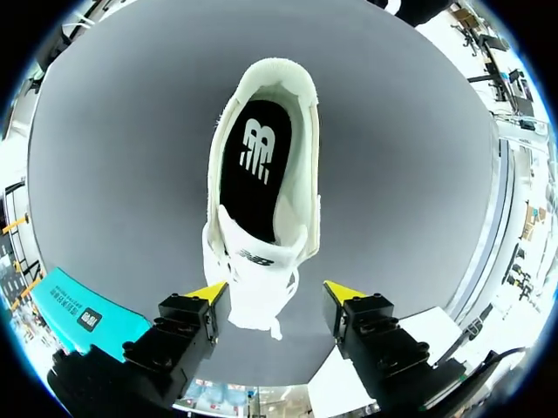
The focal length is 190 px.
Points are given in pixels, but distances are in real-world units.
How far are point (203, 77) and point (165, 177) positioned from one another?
13.6 cm

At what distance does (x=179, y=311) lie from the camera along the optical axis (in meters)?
0.07

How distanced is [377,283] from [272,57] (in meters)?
0.39

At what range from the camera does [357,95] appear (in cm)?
19.0

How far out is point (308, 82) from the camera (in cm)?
9.2

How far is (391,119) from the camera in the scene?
20.2cm

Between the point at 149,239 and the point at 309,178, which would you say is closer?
the point at 309,178

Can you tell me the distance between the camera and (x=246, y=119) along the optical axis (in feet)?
0.48

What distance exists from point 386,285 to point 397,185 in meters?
0.19

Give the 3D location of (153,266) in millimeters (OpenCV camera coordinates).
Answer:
(-190, 81, 230)

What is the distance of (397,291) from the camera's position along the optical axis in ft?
0.96

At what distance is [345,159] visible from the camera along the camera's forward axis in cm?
21.4

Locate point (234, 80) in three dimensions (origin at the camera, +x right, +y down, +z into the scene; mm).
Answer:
(-52, -160, 174)

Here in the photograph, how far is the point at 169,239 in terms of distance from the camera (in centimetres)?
22.1

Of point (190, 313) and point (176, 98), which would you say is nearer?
point (190, 313)

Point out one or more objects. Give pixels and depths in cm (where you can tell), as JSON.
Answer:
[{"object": "black insole", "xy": [257, 173], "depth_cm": 16.8}, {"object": "tongue", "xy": [257, 278]}]

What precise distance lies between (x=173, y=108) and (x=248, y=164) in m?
0.14

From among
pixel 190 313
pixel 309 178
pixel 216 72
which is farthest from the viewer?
pixel 216 72
